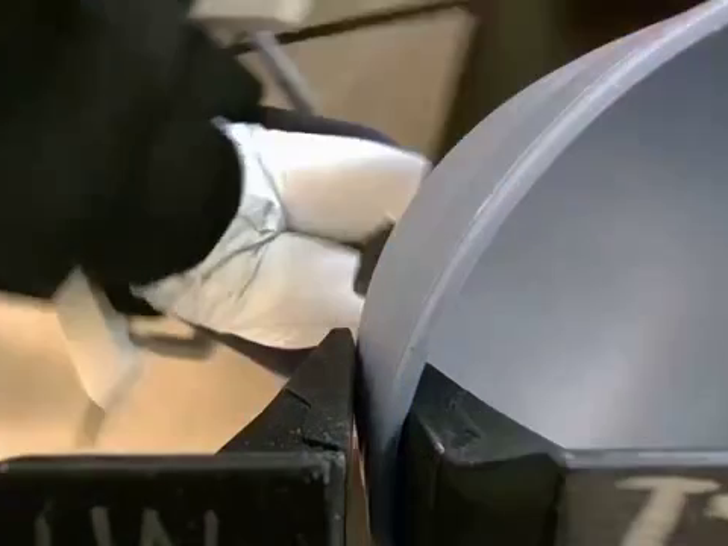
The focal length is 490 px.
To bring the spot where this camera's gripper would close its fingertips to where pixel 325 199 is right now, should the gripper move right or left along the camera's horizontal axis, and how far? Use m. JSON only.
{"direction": "left", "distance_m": 0.066}

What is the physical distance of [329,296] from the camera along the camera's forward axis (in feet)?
2.604

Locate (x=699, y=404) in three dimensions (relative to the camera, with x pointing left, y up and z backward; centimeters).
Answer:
(-9.7, -3.8, -15.2)

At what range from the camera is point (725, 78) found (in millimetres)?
112

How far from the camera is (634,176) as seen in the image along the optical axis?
0.411 feet

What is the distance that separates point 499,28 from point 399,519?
427 millimetres

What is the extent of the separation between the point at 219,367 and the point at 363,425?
160.2cm

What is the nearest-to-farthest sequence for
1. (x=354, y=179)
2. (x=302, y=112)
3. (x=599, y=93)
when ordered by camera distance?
(x=599, y=93) < (x=354, y=179) < (x=302, y=112)

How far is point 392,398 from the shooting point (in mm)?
74

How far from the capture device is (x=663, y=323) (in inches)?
5.85

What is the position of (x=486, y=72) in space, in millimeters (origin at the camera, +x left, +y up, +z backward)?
(-98, 163, -410)

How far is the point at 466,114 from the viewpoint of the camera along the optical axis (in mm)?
408

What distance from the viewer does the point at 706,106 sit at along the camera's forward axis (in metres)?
0.116

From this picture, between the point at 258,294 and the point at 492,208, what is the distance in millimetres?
736

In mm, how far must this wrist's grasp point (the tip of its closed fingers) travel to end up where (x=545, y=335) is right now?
56

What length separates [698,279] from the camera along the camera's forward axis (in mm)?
144

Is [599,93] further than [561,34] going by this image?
No

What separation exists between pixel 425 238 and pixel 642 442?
110 millimetres

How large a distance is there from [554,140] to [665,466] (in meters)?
0.048

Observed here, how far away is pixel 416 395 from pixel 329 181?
761 mm

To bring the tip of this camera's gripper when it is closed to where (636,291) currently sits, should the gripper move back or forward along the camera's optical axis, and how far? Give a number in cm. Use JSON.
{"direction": "forward", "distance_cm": 3.4}

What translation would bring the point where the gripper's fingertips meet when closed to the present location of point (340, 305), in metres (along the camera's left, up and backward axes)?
(0.040, -0.033, -0.684)

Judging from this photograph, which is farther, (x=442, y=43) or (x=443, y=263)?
(x=442, y=43)

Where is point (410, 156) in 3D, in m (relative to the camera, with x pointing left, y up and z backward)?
(-0.074, 0.190, -0.823)

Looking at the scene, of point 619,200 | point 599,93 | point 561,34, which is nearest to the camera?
point 599,93

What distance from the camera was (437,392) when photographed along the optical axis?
0.076 m

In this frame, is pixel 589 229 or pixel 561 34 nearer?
pixel 589 229
